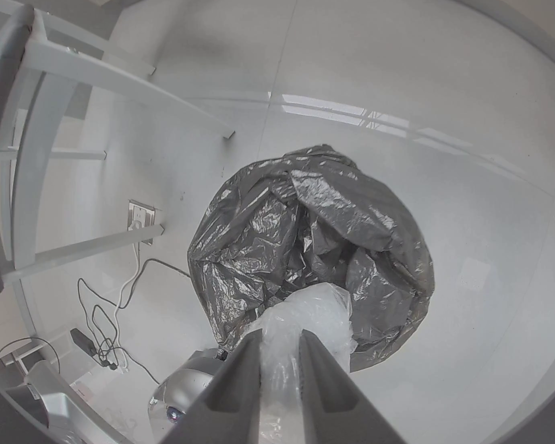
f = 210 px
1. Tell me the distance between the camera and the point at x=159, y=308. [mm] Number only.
609
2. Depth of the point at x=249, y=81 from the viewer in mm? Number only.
445
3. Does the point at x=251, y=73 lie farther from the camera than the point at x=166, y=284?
No
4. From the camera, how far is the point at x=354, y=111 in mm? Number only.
400
